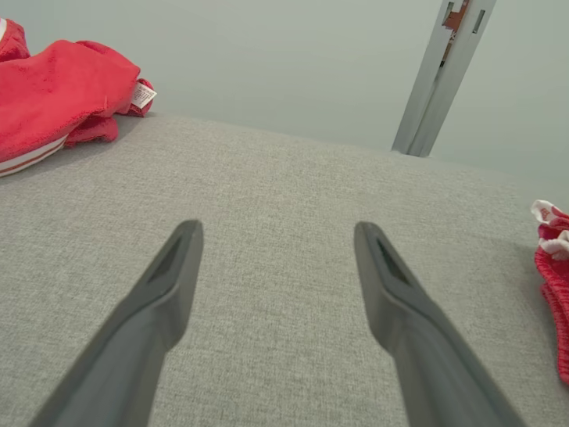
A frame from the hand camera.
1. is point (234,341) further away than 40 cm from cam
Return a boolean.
False
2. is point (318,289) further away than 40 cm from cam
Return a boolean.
False
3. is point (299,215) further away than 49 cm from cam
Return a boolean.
False
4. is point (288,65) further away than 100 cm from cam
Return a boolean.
False
